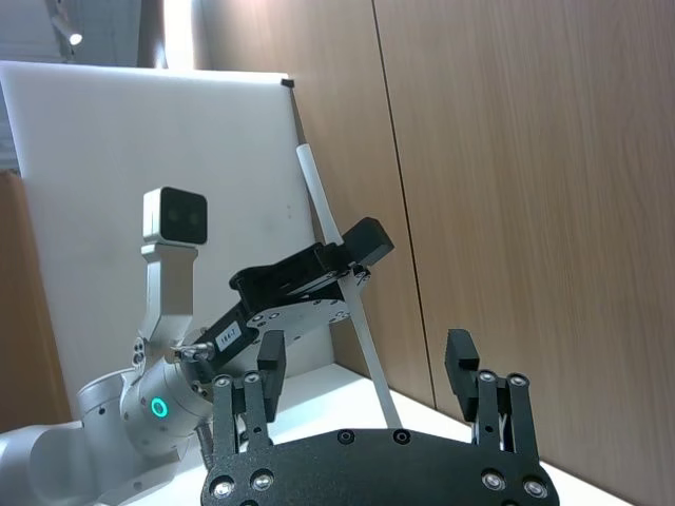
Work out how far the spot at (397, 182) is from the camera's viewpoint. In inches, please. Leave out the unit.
26.3
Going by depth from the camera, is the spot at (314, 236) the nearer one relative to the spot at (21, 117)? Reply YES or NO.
NO.
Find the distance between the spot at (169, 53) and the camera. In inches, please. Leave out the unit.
92.4
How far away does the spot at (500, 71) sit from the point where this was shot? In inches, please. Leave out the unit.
18.3
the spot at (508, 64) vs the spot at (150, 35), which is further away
spot at (150, 35)
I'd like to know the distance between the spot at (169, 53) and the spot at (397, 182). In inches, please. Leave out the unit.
88.2
